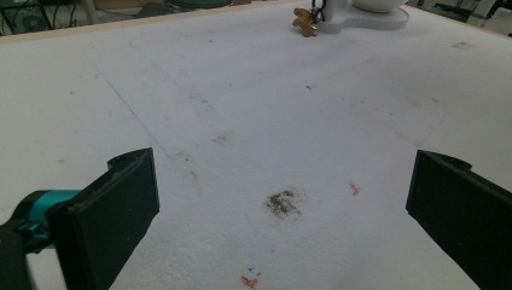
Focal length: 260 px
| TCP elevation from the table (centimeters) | 6 |
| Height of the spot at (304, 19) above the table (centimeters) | 2 |
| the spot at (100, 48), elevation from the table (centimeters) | 0 |
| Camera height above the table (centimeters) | 14 |
